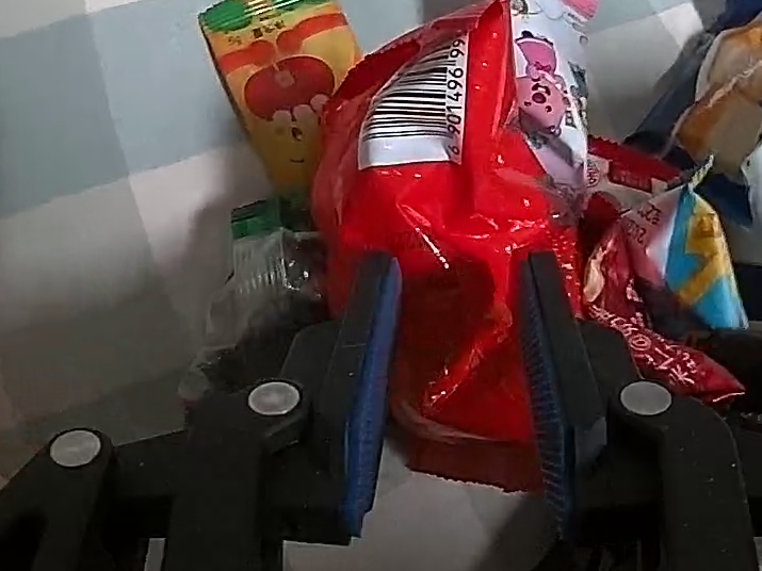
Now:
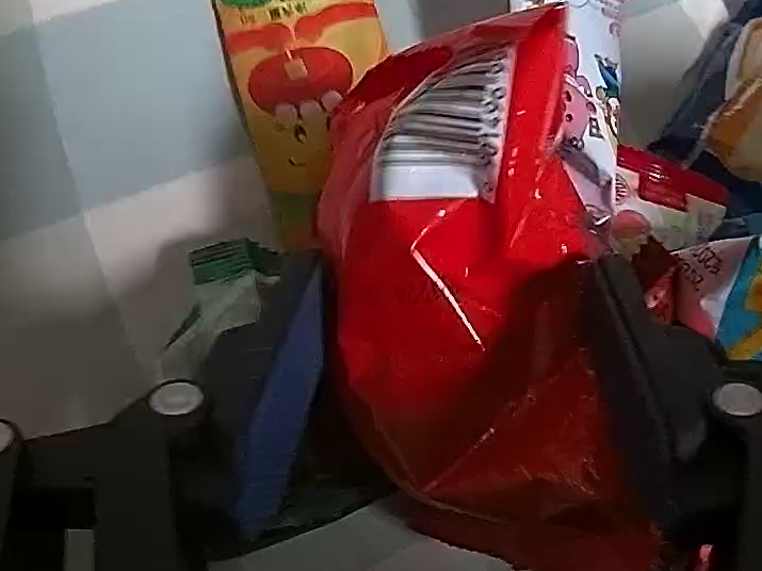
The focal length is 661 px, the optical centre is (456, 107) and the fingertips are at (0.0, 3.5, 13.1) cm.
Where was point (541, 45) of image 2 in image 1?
[490, 32]
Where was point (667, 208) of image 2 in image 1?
[634, 190]
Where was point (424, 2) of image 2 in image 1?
[427, 9]
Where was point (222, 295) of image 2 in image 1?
[254, 241]
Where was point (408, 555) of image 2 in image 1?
[400, 494]
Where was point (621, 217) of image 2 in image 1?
[594, 197]
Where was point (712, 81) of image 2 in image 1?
[685, 84]
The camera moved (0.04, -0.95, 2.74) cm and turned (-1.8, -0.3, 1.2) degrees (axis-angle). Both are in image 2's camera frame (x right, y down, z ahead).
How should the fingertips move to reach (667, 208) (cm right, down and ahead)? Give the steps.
Same point in image 1: (634, 190)
Lens distortion: small
Corrected for the turn = (634, 190) rotated by (1.8, 0.3, -1.2) degrees = (639, 165)
Shift in y = 165 - 208 = -43 px
Pixels from centre = 165 - 107 = 58 px
Depth = (focal length * move down - pixels from centre * move ahead) / shift = (661 * (-0.95) - 58 * 2.74) / (-43) = (-627.95 - 158.92) / (-43) = -786.87 / (-43) = 18.3 cm
Right of the camera: about 6.1 cm
Down from the camera: about 2.9 cm
From the fingertips = (right, down, depth) - fingertips = (6.1, 2.9, 18.3) - (0.0, 3.5, 13.1) = (6.1, -0.6, 5.2) cm
Between the fingers? no
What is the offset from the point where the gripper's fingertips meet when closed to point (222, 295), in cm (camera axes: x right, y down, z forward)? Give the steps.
Same point in image 1: (254, 241)
Lens distortion: too large to triangulate
Depth by eye: about 12.4 cm
Right of the camera: about -4.7 cm
Down from the camera: about 3.8 cm
From the fingertips = (right, down, depth) - fingertips = (-4.7, 3.8, 12.4) - (0.0, 3.5, 13.1) = (-4.7, 0.3, -0.7) cm
Between the fingers? maybe
